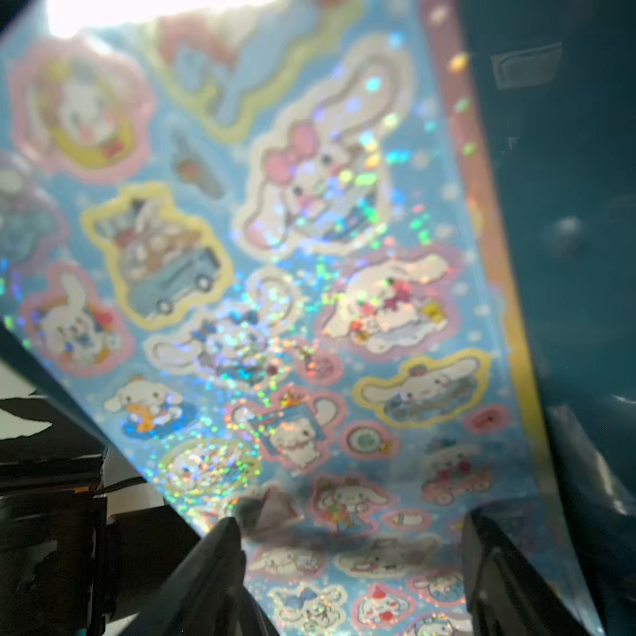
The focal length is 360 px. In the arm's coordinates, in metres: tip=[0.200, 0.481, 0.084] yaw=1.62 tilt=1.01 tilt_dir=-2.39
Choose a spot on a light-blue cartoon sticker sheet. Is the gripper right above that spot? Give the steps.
Light-blue cartoon sticker sheet: at (190, 184)
Where the gripper would land: (351, 529)
Error right in the picture ~ 0.021 m (as if seen from straight overhead; perspective puts the point's pixel left of the landing spot)
Error up in the picture ~ 0.060 m
Picture right, in the arm's axes = (cos(yaw), sin(yaw)) = (cos(1.62), sin(1.62)) = (-0.049, 0.999)
Picture up, in the arm's axes = (-sin(yaw), cos(yaw)) = (-0.999, -0.049)
Move = error right * picture right + error up * picture up = 0.021 * (-0.049, 0.999) + 0.060 * (-0.999, -0.049) = (-0.061, 0.018) m
New position = tip + move = (0.200, 0.481) + (-0.061, 0.018) = (0.139, 0.499) m
Length of the move = sqrt((-0.061)**2 + 0.018**2) = 0.064 m
Lined up (within 0.02 m)? 0.064 >= 0.02, so no
